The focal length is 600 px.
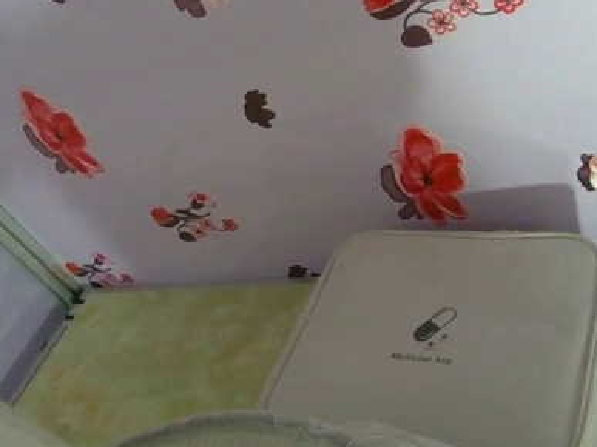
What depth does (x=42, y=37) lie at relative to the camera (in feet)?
2.03

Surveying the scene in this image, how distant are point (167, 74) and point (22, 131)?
0.24 m

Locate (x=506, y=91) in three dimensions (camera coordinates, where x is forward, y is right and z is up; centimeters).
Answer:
(48.4, 17.2, 10.9)

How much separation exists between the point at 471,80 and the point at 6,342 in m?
0.73

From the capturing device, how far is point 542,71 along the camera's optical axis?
461 mm

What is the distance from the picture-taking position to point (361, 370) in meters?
0.47

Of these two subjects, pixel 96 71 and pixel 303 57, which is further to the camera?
pixel 96 71

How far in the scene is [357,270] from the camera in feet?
1.81

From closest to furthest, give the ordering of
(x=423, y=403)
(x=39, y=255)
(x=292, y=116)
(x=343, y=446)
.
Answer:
1. (x=343, y=446)
2. (x=423, y=403)
3. (x=292, y=116)
4. (x=39, y=255)

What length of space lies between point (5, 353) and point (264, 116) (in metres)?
0.55

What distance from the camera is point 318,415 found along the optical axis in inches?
18.06

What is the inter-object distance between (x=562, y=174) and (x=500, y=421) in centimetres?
24.4

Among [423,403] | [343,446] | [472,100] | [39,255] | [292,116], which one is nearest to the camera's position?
[343,446]

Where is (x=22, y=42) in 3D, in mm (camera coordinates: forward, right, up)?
(632, -273, 180)

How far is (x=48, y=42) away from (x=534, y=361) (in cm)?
53.8

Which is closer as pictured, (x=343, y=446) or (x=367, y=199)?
(x=343, y=446)

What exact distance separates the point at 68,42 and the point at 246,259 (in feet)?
1.02

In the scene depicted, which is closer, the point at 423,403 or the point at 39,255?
the point at 423,403

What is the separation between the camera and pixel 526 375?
40.3cm

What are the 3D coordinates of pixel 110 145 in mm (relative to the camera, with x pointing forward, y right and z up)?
(698, -208, 86)

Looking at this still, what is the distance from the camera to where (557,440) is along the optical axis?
0.36 meters

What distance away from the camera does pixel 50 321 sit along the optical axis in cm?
93.0

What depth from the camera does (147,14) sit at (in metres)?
0.56
